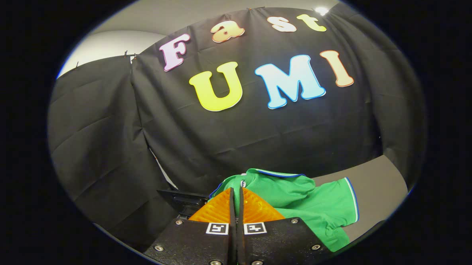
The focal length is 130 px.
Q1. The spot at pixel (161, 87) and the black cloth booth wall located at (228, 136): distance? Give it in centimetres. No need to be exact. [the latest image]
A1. 60 centimetres.

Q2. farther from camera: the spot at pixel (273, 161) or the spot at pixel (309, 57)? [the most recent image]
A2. The spot at pixel (273, 161).

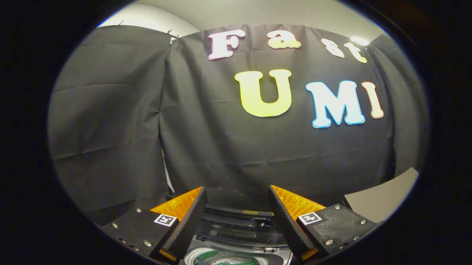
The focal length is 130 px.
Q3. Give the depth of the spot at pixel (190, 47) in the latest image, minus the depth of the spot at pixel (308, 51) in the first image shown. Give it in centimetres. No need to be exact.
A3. 14 centimetres.

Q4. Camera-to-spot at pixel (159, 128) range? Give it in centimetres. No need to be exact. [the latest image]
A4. 67 centimetres.

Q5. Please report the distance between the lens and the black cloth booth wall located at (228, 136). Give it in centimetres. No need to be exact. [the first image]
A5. 79 centimetres.

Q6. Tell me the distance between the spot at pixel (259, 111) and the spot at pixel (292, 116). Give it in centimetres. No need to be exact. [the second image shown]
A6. 18 centimetres.

